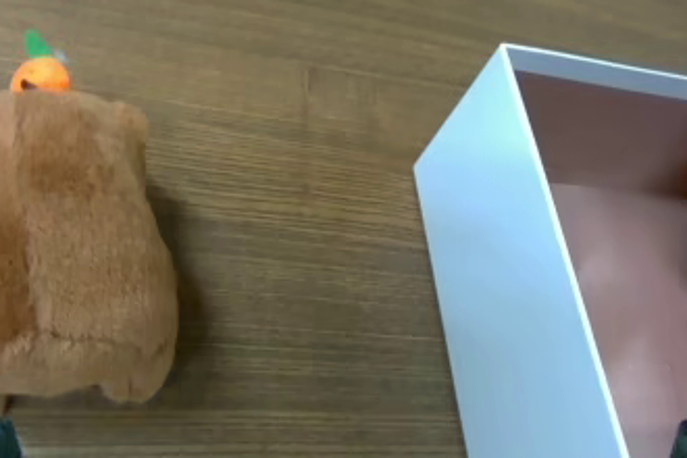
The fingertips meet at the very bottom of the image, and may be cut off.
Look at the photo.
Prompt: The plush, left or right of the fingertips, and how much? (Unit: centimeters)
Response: Left: 8.1cm.

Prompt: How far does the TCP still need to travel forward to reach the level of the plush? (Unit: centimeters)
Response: 8.4cm.

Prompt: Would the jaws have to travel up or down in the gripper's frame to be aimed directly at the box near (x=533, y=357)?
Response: Down.

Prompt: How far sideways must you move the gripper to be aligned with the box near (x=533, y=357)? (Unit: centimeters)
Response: Right: 6.6cm.

